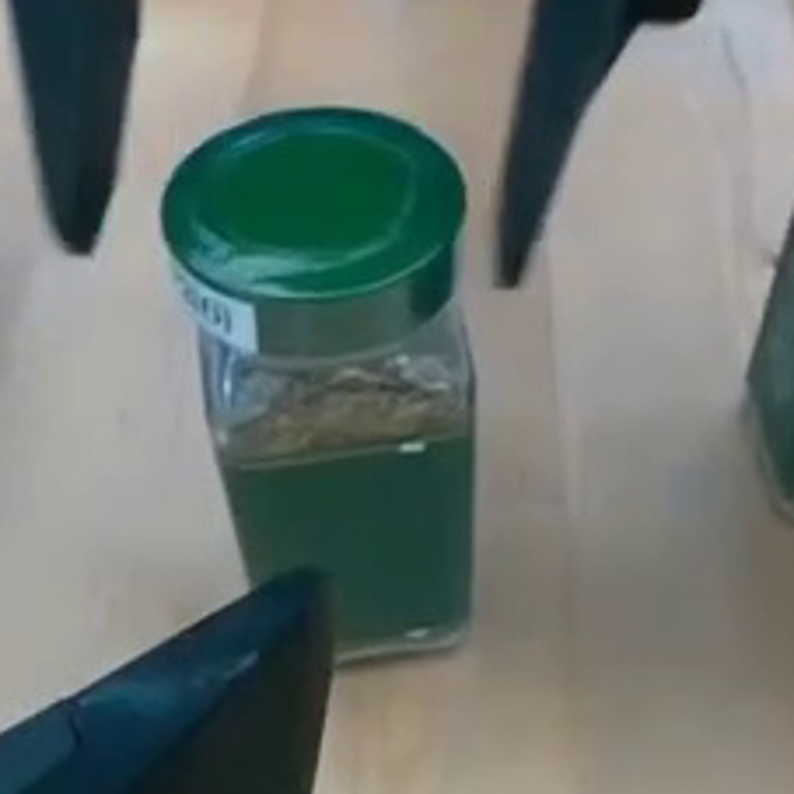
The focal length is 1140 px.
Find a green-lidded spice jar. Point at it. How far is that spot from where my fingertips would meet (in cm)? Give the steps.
Where the fingertips would meet: pixel (598, 635), depth ≈ 11.0 cm
Green-lidded spice jar: pixel (316, 201), depth ≈ 16.7 cm
Forward = object depth - fingertip depth = 16.7 - 11.0 = 5.7 cm
Right of the fingertips ≈ -3.6 cm
Down from the fingertips ≈ -5.4 cm
Distance = √(forward² + right² + down²) = √(5.7² + (-3.6)² + (-5.4)²) = 8.6 cm
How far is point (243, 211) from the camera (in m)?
0.165
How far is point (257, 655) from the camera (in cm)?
8.7
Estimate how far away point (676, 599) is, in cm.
25.3
